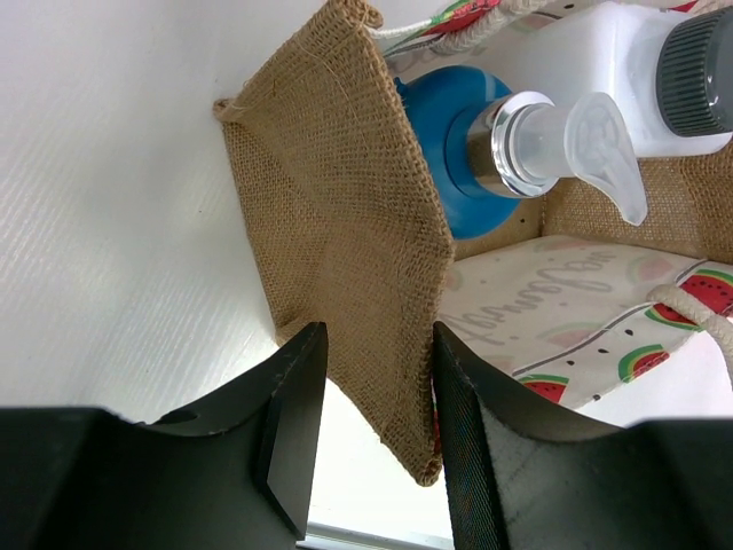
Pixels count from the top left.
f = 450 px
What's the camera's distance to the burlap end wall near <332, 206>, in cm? Approx. 16.6 cm
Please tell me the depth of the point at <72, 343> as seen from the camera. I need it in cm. Approx. 21.4 cm
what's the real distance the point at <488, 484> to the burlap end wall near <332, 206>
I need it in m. Approx. 0.117 m
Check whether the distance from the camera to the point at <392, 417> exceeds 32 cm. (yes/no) No
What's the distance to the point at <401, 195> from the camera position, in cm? Approx. 11.8 cm
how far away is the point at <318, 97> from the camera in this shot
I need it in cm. Approx. 12.4 cm
